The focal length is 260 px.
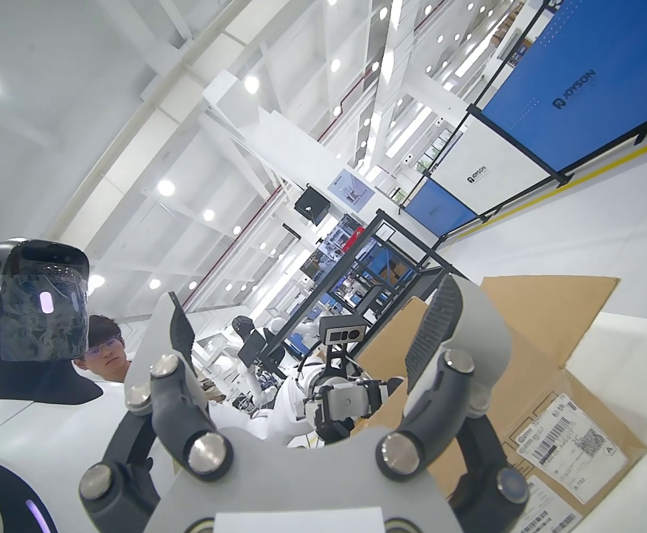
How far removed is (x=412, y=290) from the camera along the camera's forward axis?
1.177 m

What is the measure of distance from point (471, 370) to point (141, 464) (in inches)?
3.70

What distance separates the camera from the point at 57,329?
405 millimetres

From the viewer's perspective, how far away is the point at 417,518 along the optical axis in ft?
0.162

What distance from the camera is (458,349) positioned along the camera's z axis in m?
0.075

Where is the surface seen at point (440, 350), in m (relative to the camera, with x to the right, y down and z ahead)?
(0.035, 0.026, 0.078)

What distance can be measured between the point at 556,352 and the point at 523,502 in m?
0.314

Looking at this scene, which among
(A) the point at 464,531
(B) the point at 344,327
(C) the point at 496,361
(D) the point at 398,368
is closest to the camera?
(A) the point at 464,531

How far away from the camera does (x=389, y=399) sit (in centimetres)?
32.1

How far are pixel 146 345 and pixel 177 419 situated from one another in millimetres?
36

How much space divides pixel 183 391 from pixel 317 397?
318 mm

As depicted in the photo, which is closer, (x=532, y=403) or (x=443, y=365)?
(x=443, y=365)

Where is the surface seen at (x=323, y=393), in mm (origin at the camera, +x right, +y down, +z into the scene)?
(-1, 168, 338)

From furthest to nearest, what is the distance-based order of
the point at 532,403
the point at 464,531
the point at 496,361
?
1. the point at 532,403
2. the point at 496,361
3. the point at 464,531

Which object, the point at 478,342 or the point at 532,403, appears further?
the point at 532,403

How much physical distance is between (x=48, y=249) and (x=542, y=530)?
2.710 ft

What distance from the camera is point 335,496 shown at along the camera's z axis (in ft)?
0.167

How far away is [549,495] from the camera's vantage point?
266mm

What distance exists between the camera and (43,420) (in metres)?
0.340

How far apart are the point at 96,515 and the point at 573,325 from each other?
40.1cm

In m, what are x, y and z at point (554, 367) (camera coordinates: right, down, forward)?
(0.252, 0.111, 0.273)

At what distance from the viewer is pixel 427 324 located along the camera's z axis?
0.312 ft

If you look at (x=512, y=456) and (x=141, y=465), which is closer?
(x=141, y=465)
